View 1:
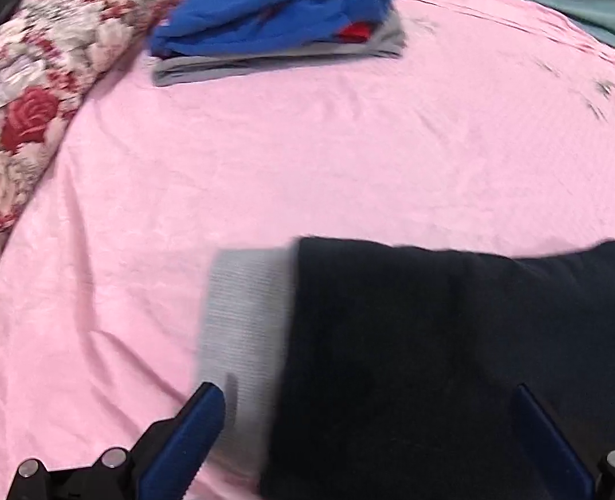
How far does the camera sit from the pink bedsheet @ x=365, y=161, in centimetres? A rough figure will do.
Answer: about 24 centimeters
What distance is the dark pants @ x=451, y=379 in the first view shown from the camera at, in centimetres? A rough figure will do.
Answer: about 12 centimeters
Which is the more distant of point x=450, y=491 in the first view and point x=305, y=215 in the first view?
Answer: point x=305, y=215 in the first view
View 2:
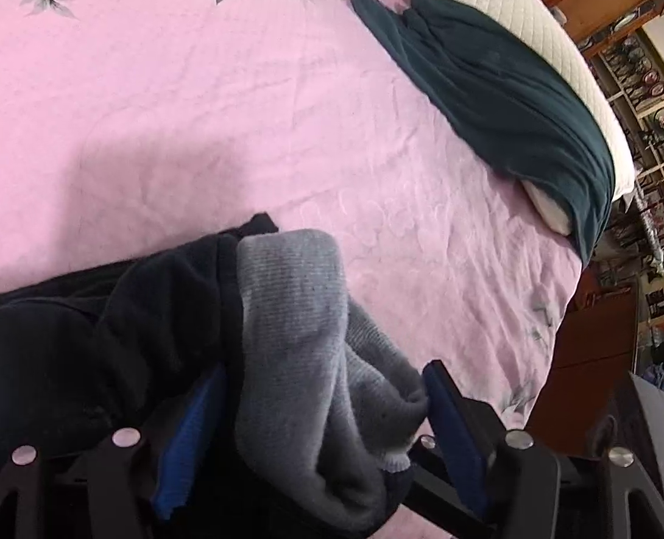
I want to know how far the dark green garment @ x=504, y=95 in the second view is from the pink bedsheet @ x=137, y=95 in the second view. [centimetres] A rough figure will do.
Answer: about 43 centimeters
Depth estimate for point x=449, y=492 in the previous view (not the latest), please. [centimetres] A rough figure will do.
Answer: about 10 centimeters
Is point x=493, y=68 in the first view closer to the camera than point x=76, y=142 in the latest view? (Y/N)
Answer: N
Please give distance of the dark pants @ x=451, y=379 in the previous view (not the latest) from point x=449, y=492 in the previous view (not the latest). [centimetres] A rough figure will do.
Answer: about 4 centimeters
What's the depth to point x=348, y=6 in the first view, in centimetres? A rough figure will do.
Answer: about 26 centimeters
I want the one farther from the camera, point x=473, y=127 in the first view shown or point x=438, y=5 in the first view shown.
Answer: point x=438, y=5 in the first view shown
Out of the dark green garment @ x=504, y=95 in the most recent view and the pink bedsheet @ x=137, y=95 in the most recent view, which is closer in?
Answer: the pink bedsheet
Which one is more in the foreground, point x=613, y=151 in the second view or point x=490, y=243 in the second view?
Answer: point x=490, y=243 in the second view
